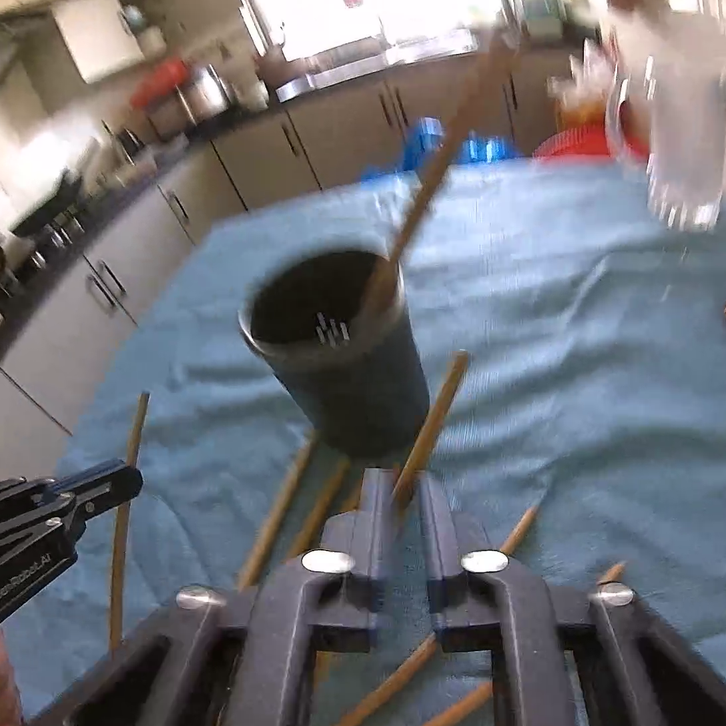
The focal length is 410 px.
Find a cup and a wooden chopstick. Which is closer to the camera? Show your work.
Cup: at (361, 387), depth ≈ 20.2 cm
Wooden chopstick: at (268, 532), depth ≈ 22.8 cm
Compare the depths: 20.2 < 22.8
Closer to the camera: cup
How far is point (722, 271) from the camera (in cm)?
25.7
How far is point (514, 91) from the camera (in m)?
1.040
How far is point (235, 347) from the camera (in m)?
0.359
